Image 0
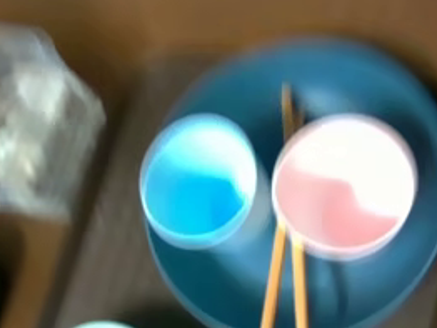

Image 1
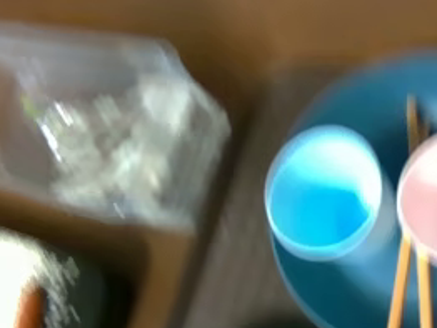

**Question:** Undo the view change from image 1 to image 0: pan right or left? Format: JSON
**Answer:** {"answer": "left"}

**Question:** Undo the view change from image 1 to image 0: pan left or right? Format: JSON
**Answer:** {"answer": "left"}

